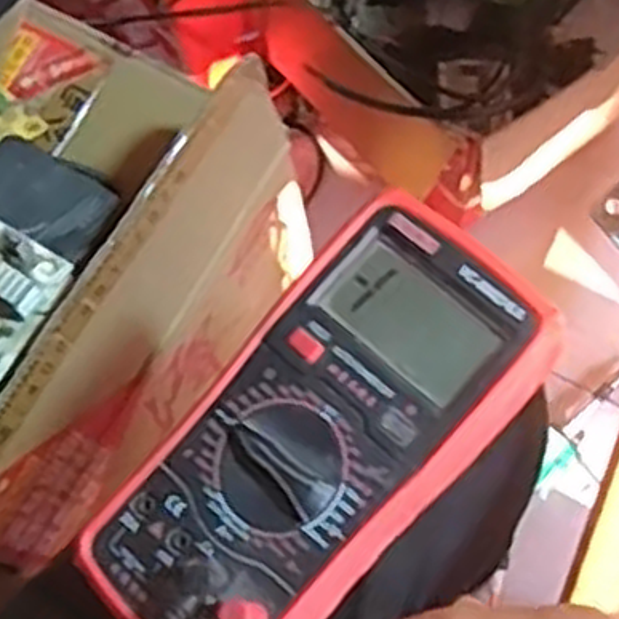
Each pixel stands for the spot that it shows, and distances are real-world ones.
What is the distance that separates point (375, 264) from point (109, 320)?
242 mm

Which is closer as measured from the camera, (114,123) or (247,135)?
(247,135)

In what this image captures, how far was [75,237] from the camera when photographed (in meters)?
0.605

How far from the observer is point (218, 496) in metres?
0.382

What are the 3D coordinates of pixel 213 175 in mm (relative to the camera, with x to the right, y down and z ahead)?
(-54, -77, 621)

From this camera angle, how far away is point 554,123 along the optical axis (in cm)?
79.2

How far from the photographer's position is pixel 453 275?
383mm

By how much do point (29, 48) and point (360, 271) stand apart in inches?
15.92

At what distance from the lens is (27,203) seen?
2.002ft

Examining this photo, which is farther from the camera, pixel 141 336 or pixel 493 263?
pixel 141 336

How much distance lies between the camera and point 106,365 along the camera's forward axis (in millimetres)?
617

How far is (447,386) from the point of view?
0.376 m

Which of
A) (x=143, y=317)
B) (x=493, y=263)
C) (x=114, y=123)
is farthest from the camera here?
(x=114, y=123)

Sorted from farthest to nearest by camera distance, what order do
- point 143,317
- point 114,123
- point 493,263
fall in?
point 114,123 → point 143,317 → point 493,263

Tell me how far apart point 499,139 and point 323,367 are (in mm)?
456

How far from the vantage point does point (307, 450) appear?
1.249 feet

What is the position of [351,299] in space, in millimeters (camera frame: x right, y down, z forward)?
(16, -3, 395)

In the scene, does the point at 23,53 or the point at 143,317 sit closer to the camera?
the point at 143,317

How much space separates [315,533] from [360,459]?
30mm

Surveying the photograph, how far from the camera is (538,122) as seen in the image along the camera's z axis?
793mm

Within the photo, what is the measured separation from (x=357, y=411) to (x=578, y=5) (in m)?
0.695

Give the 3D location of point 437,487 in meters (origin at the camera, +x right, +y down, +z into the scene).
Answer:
(0.047, 0.065, 0.387)

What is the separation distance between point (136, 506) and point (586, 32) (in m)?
0.699
